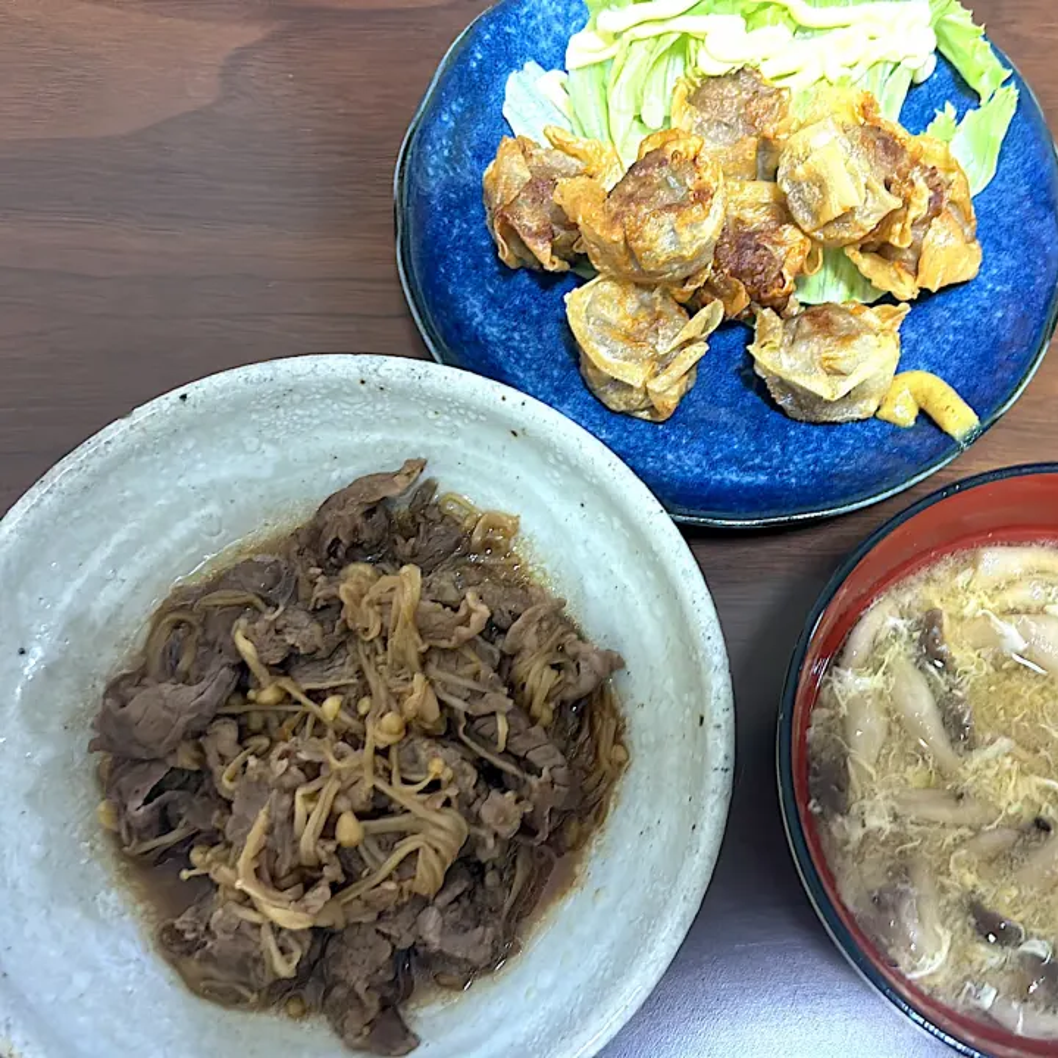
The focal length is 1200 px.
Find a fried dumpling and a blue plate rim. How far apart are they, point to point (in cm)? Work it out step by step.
Fried dumpling: pixel (653, 213), depth ≈ 27.4 cm
Blue plate rim: pixel (722, 519), depth ≈ 26.8 cm
Gap in the image plane ≈ 7.1 cm
Depth gap = 27.4 - 26.8 = 0.6 cm
Straight-line distance = √(gap in the image plane² + depth gap²) = √(7.1² + 0.6²) = 7.1 cm
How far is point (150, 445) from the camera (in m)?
0.234
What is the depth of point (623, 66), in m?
0.310
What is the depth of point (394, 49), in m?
0.316
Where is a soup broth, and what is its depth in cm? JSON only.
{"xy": [1055, 788], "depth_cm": 24.1}
